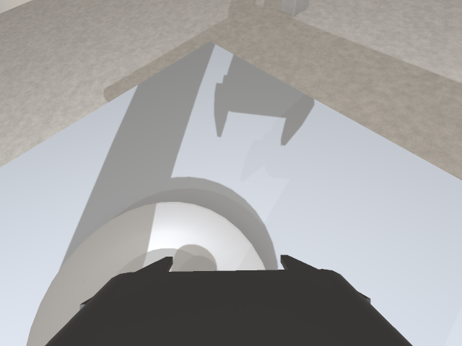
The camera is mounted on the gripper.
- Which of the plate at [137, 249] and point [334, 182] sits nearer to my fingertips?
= plate
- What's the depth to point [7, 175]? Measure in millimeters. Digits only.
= 327
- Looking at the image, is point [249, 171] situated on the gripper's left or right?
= right
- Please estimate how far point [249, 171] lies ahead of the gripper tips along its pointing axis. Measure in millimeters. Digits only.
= 128
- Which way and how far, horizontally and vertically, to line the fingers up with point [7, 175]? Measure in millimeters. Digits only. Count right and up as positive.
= (-322, 51)
